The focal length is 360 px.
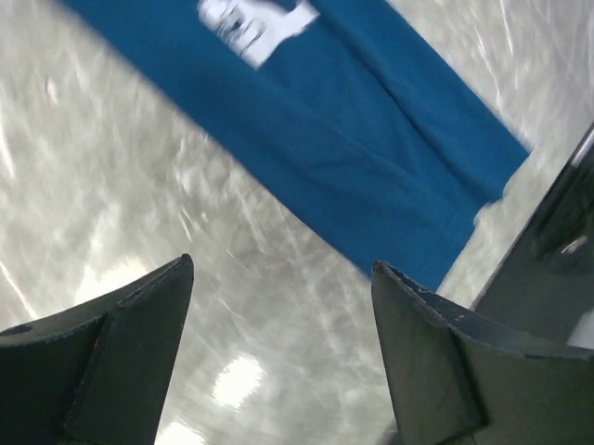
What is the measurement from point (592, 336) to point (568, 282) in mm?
68

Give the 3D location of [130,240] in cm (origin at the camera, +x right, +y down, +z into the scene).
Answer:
(-13.4, 1.3, 29.3)

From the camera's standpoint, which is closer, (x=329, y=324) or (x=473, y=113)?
(x=329, y=324)

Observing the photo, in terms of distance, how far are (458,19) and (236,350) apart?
43.7 cm

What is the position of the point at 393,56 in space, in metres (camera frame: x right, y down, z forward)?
(0.103, -0.179, 0.383)

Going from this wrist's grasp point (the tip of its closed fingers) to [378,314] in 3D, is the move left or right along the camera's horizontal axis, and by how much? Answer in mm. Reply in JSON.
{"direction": "right", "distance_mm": 38}

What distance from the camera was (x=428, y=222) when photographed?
0.36m

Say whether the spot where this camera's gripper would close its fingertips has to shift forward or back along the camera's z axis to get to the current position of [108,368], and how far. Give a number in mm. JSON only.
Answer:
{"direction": "back", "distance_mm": 65}

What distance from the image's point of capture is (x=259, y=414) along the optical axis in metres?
0.30

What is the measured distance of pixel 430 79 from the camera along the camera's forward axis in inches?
15.46

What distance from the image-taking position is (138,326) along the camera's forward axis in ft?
0.33

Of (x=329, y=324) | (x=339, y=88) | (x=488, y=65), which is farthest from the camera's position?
(x=488, y=65)

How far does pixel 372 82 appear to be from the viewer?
0.37 meters

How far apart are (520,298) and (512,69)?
27.1 centimetres

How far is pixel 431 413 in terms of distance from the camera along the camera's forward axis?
0.08 metres

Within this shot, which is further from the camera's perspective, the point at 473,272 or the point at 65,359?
the point at 473,272

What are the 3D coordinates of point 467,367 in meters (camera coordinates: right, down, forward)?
(0.032, 0.026, 0.067)

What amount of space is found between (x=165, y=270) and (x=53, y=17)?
0.990 feet

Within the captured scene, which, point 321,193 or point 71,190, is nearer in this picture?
point 71,190

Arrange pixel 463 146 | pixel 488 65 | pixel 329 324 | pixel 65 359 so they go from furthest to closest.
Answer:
pixel 488 65 > pixel 463 146 > pixel 329 324 > pixel 65 359

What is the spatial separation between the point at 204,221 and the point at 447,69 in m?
0.31

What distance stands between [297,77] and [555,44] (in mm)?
357

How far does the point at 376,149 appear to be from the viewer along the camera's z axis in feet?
1.18

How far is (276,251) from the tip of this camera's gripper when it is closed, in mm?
175

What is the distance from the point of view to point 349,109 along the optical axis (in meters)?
0.36

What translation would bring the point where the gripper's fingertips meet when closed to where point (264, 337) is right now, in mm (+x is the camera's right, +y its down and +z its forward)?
(-21, 79, 162)

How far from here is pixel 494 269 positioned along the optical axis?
385 millimetres
